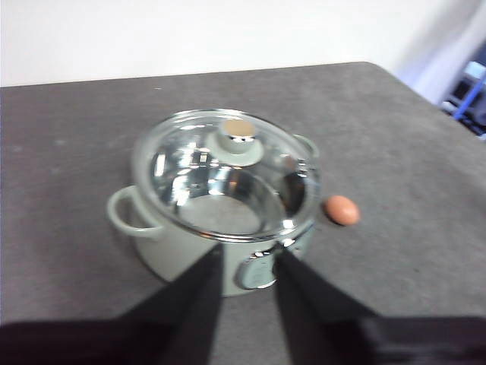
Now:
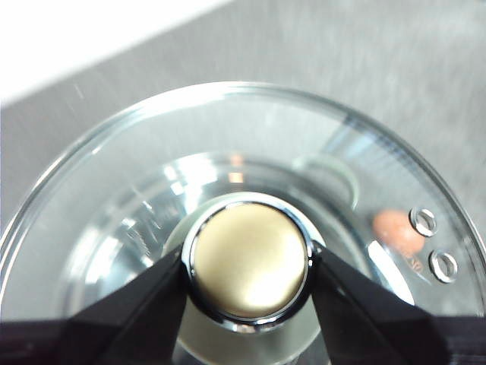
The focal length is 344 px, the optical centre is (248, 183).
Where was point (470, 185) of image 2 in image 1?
[402, 206]
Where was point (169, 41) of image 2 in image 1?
[222, 73]
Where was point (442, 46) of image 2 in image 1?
[409, 127]
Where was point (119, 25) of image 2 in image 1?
[193, 53]
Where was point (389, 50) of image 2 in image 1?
[371, 120]
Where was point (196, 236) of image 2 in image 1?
moved
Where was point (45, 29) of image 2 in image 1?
[149, 38]
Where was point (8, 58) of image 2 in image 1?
[119, 47]
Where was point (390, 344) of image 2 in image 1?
on the gripper
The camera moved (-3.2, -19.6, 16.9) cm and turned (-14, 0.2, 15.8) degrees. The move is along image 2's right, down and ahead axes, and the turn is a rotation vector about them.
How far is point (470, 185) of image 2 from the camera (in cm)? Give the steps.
Match in image 1: (402, 206)
Lens distortion: small
Corrected for the turn = (402, 206) rotated by (14, -0.2, -15.8) degrees = (394, 78)
Parallax in y = 78 - 185 = -107 px
Pixels from centre = 78 - 183 = -105 px
Depth = (focal length * move down - pixels from centre * move ahead) / parallax = (344 * (-19.6) - (-105) * 16.9) / (-107) = (-6742.4 - (-1774.5)) / (-107) = -4967.9 / (-107) = 46.4 cm
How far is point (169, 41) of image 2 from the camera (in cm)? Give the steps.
Match in image 1: (222, 73)
Lens distortion: small
Corrected for the turn = (222, 73) rotated by (14, -0.2, -15.8) degrees = (173, -15)
Parallax in y = -15 - 41 = -56 px
Pixels from centre = -15 - 183 = -198 px
Depth = (focal length * move down - pixels from centre * move ahead) / parallax = (344 * (-19.6) - (-198) * 16.9) / (-56) = (-6742.4 - (-3346.2)) / (-56) = -3396.2 / (-56) = 60.6 cm
